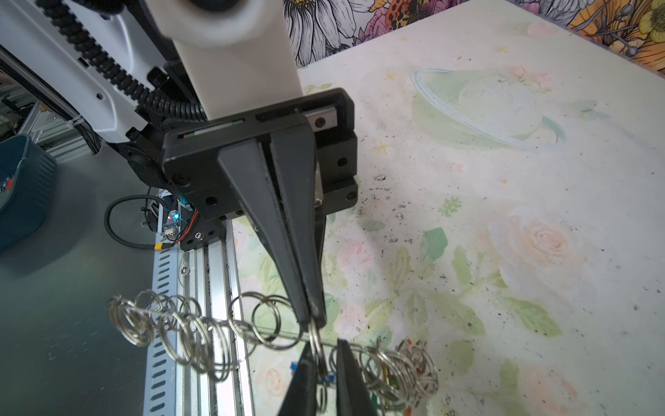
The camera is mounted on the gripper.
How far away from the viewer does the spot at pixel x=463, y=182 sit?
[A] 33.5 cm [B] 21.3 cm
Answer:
A
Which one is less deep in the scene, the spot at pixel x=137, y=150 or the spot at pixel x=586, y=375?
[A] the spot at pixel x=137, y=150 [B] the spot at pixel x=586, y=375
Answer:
B
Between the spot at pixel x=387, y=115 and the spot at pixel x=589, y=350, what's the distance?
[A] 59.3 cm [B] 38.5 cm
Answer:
B
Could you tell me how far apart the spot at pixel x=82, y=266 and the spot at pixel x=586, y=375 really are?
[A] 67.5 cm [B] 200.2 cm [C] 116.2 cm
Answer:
A
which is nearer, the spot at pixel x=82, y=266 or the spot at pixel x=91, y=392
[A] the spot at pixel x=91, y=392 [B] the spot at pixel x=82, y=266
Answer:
A
